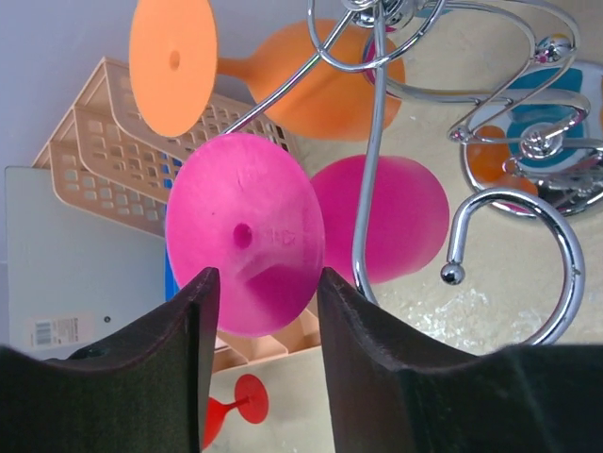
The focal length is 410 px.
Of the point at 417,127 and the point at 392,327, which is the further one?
the point at 417,127

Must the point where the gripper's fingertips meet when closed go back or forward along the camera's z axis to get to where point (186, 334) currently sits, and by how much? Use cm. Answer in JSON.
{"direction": "back", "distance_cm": 6.5}

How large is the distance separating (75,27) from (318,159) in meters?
0.319

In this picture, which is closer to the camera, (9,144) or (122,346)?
(122,346)

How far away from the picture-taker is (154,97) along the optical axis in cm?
20.4

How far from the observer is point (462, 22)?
0.447 m

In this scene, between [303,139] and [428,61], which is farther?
[303,139]

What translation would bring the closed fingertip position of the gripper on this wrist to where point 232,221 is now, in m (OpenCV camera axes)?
(-0.014, -0.019, 0.004)

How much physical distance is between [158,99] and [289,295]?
0.414ft

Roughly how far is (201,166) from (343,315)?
3.46 inches

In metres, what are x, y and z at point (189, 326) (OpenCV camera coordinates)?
(-0.026, 0.023, 0.094)

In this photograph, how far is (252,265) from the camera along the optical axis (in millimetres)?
150

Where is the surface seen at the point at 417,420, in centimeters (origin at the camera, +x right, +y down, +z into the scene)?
(1.5, 2.5, 5.3)

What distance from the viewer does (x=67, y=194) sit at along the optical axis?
1.538 feet

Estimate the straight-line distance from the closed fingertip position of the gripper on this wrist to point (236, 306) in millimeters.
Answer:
17

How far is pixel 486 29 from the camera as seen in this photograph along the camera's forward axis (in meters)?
0.431

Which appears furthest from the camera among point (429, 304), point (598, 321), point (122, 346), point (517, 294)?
point (429, 304)

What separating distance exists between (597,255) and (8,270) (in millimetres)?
611

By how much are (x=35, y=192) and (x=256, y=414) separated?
17.42 inches

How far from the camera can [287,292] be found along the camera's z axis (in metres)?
0.143

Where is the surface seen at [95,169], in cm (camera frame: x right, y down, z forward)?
(-22.0, -6.1, 42.1)

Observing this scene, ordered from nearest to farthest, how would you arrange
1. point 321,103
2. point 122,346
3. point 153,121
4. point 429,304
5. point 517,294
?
point 122,346
point 153,121
point 321,103
point 517,294
point 429,304

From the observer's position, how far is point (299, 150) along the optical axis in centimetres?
58.0

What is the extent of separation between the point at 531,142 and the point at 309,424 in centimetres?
43.0

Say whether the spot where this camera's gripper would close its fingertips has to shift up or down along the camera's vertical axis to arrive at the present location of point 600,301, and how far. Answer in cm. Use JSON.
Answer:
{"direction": "down", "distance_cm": 4.7}

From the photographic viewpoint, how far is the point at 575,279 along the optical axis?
9.5cm

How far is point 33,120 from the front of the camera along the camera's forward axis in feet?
1.602
